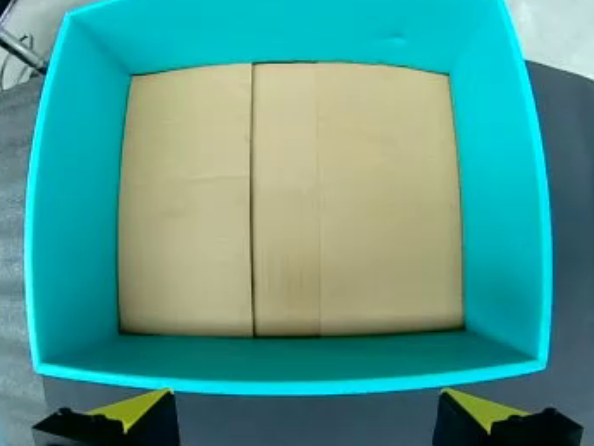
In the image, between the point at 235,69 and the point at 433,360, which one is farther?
the point at 235,69

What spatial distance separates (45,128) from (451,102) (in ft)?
1.28

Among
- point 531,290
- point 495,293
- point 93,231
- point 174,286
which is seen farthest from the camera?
point 174,286

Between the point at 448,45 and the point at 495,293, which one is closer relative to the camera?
the point at 495,293

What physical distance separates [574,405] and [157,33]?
0.63 metres

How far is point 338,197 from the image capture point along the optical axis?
1.142ft

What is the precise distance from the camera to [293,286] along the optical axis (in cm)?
34.0

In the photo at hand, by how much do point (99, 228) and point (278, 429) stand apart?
10.60 inches

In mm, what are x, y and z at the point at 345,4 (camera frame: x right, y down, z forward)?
(38, -186, 266)

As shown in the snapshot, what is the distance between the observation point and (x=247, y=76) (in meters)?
0.36

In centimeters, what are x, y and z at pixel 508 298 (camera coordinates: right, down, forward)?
(16.8, 5.7, 25.0)

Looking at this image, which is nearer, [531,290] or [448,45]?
[531,290]

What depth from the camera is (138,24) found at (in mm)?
274

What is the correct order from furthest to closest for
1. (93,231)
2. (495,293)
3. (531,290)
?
1. (93,231)
2. (495,293)
3. (531,290)

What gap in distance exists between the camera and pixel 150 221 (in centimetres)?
34.8

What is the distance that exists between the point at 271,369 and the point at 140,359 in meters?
0.10

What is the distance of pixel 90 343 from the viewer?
0.28 metres

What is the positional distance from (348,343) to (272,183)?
0.543 ft

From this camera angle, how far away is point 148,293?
13.40 inches

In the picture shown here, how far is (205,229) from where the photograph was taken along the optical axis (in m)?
0.34

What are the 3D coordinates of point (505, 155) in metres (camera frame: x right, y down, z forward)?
(0.166, -0.058, 0.256)

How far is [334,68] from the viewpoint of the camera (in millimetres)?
362

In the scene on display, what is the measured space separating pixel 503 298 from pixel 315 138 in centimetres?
22.8
